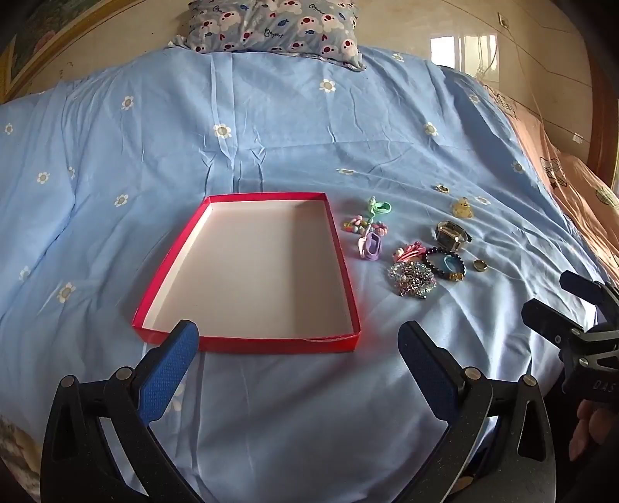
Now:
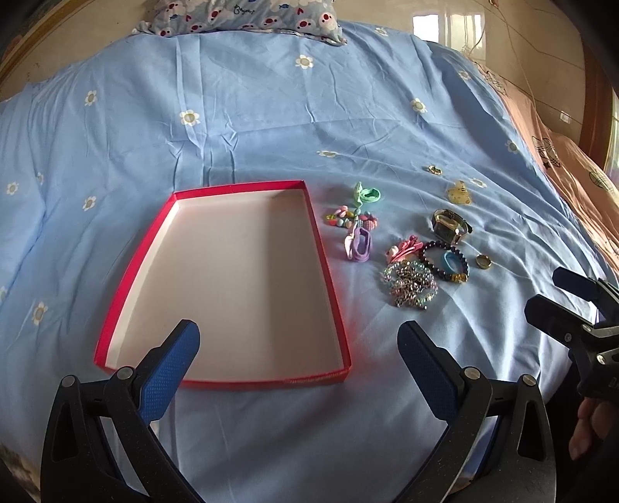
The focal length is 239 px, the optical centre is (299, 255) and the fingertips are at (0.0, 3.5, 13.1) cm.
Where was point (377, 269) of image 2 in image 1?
[385, 267]
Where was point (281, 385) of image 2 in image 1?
[299, 351]
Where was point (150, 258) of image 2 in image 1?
[185, 252]
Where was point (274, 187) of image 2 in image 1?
[298, 197]
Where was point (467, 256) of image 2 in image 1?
[465, 260]
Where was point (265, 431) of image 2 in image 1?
[282, 390]
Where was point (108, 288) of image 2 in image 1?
[143, 274]
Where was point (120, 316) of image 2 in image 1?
[156, 295]
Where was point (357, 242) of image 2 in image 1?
[369, 244]
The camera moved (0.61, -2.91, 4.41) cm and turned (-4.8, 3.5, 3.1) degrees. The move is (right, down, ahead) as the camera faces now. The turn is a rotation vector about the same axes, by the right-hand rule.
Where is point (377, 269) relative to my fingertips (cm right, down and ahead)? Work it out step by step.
Match in image 1: (385, 267)
Lens distortion: small
With the camera's turn undone = (385, 267) rotated by (4.8, -3.5, -3.1) degrees = (369, 243)
Shift in y = 243 - 269 = -26 px
Pixels from centre = 243 - 255 = -12 px
Depth = (focal length · move down - pixels from centre · move ahead) / shift = (239 · (-2.91) - (-12) · 4.41) / (-26) = (-695.49 - (-52.92)) / (-26) = -642.57 / (-26) = 24.7 cm
Right of the camera ≈ 8.4 cm
Down from the camera ≈ 1.6 cm
From the fingertips = (right, down, depth) - fingertips = (8.4, 1.6, 24.7) - (0.0, 3.5, 13.1) = (8.4, -1.9, 11.6) cm
Is that point where the fingertips would close? no
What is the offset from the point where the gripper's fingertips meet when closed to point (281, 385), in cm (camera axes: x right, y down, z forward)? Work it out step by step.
Match in image 1: (299, 351)
Lens distortion: too large to triangulate
Estimated depth ≈ 14.6 cm
Right of the camera ≈ -1.2 cm
Down from the camera ≈ 9.0 cm
From the fingertips = (right, down, depth) - fingertips = (-1.2, 9.0, 14.6) - (0.0, 3.5, 13.1) = (-1.2, 5.5, 1.5) cm
Is that point where the fingertips would close? no
